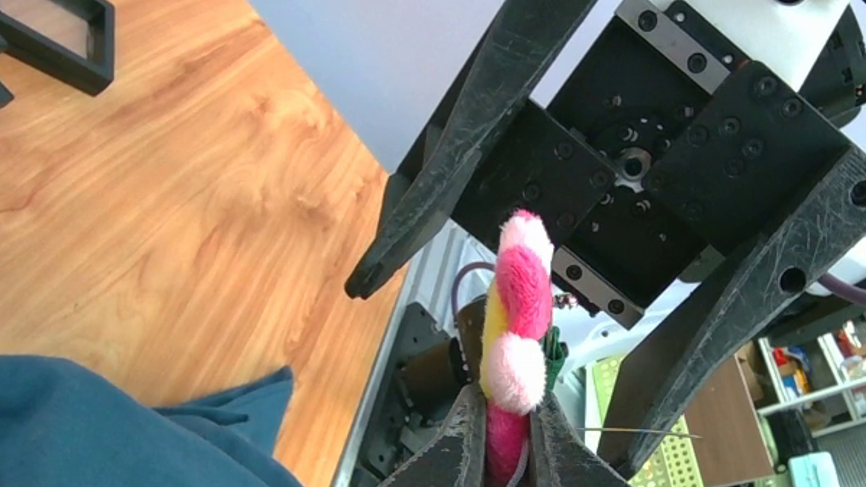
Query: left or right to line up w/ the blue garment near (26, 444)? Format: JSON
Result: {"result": "left"}
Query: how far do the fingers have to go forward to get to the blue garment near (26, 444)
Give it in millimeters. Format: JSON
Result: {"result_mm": 17}
